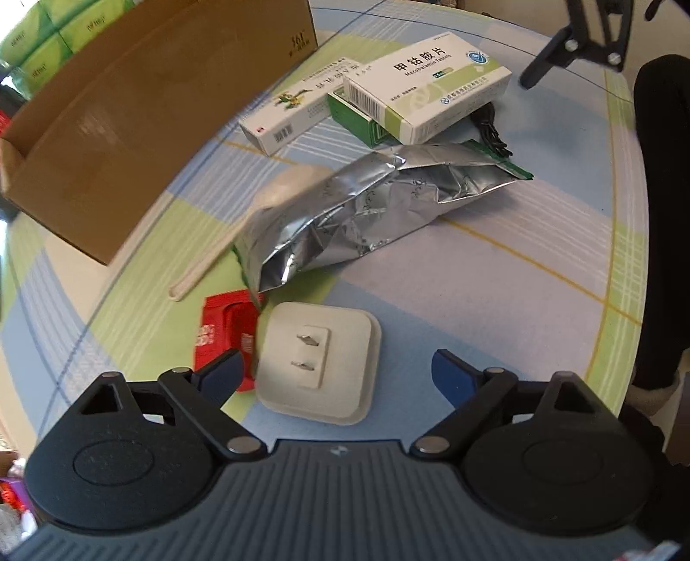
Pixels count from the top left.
Q: what's the real distance the surface at x=387, y=480 to the smooth white square plug adapter located at x=319, y=360
[A] 11 centimetres [B] 6 centimetres
A: [A]
Q: What's the length of the vector from the surface at x=243, y=305 to the glossy red packet located at x=219, y=328?
[A] 4 centimetres [B] 2 centimetres
A: [B]
Q: Along the viewing direction, how far away is the smooth white square plug adapter located at x=319, y=360?
[A] 15 centimetres [B] 48 centimetres [C] 27 centimetres
A: [A]
Q: Which of these is closer to the viewer: the glossy red packet located at x=219, y=328 or the surface at x=145, y=217?
[A] the surface at x=145, y=217 [B] the glossy red packet located at x=219, y=328
A: [B]
Q: How far into the scene is the surface at x=387, y=480, counting from the camera?
[A] 2 centimetres [B] 3 centimetres [C] 8 centimetres [D] 5 centimetres
A: [D]
Q: What depth would a depth sensor at the camera report for the surface at x=367, y=341?
[A] 16 centimetres [B] 7 centimetres [C] 3 centimetres [D] 34 centimetres
A: [A]
